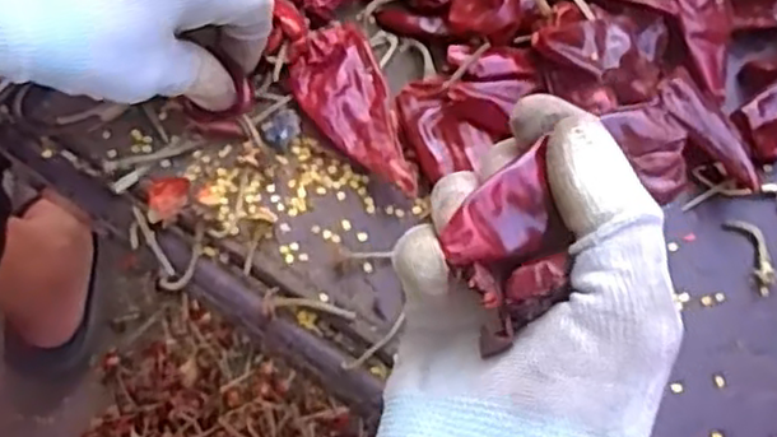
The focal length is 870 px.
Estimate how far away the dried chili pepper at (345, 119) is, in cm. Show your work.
Endpoints: (338, 22), (402, 192)
Real size ≈ 8.2 cm
Size in the image = √((402 − 338)² + (192 − 22)²) = 182 px
Distance = focal length × real size / size in the image = 870 × 8.2 / 182 = 39.2 cm
